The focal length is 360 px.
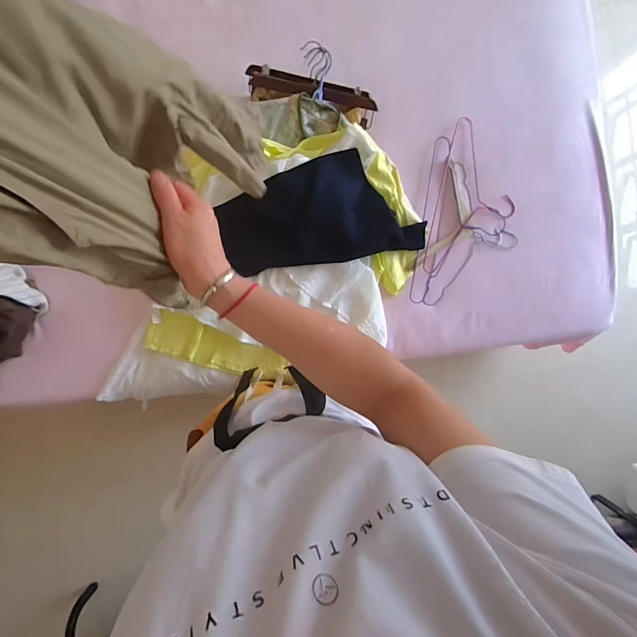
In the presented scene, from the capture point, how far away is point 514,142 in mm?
943

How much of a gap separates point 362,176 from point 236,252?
1.169 feet

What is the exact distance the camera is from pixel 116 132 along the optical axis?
341 millimetres

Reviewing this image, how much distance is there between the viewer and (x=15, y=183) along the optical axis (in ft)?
0.69

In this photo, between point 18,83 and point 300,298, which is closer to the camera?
point 18,83

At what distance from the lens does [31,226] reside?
23.2cm

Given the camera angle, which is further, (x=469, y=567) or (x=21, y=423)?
(x=21, y=423)

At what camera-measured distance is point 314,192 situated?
2.766 ft

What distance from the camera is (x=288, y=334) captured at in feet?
1.19

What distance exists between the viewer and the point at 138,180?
1.106 feet

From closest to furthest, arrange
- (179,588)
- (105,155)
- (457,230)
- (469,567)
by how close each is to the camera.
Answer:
1. (469,567)
2. (179,588)
3. (105,155)
4. (457,230)

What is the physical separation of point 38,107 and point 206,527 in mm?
308

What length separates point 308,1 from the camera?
3.075 ft

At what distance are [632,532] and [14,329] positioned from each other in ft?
6.71

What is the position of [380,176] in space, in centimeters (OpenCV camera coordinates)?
(15.2, -35.0, 89.8)

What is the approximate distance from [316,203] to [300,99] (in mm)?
249

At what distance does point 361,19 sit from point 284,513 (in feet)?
3.67

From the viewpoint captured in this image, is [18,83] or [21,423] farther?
[21,423]

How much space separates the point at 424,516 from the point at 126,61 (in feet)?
1.38

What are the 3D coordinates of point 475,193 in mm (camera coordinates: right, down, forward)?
(407, -324, 941)

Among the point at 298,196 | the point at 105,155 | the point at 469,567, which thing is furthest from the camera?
the point at 298,196

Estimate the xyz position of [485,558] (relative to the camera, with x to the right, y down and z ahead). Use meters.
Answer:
(0.096, 0.138, 0.209)

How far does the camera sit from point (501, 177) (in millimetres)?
955
